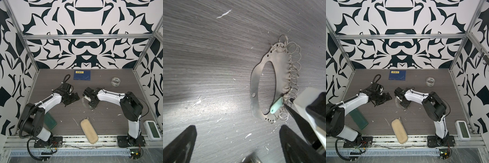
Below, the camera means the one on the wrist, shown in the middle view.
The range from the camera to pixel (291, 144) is 80 millimeters.
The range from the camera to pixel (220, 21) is 116 millimeters.
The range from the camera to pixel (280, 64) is 204 millimeters.
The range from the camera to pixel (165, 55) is 93 millimeters.
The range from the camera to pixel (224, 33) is 122 millimeters.
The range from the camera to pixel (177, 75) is 104 millimeters.
